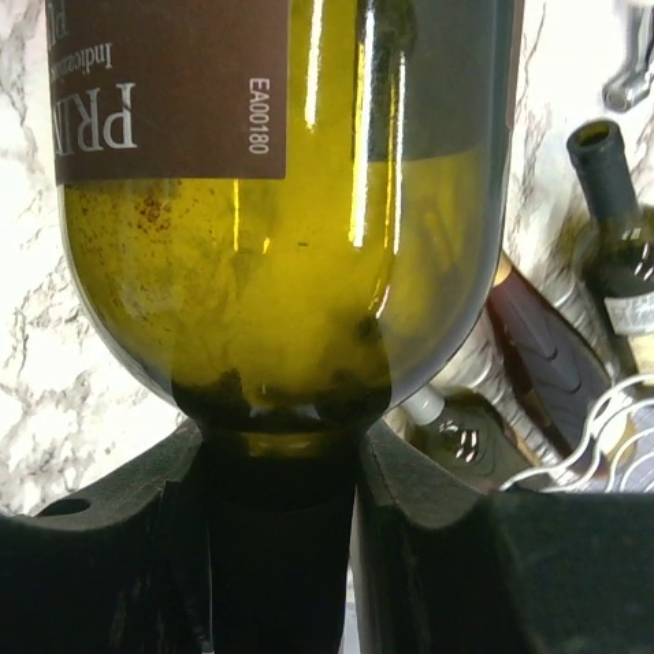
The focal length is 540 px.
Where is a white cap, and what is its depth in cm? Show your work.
Location: (424, 404)
Edges: (411, 417), (439, 395)
Size in the image = sqrt((439 - 411)^2 + (417 - 395)^2) = 36 px
Physical size: about 2.4 cm
Distance = focal length * physical size / size in the image = 540 * 2.4 / 36 = 36.0 cm
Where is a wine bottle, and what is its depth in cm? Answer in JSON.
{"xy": [558, 376], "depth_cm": 39.1}
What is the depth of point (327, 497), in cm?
10.0
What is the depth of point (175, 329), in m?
0.08
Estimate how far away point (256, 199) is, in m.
0.07
